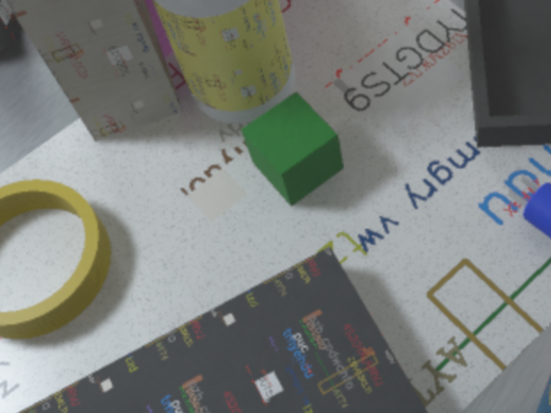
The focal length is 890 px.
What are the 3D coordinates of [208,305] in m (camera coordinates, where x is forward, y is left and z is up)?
(0.530, 0.038, -0.057)

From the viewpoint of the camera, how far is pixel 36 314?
0.518m

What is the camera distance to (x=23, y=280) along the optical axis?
1.824 feet

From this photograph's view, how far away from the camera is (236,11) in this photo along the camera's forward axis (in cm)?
49.0

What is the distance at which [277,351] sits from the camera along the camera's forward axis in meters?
0.479

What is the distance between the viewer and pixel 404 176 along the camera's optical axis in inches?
21.57

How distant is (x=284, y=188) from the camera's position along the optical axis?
20.95 inches

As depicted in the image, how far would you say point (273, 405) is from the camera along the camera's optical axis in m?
0.467

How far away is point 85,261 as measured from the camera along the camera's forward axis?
0.528 m

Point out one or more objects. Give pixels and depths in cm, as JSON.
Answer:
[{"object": "block", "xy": [293, 148], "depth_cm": 52.1}]
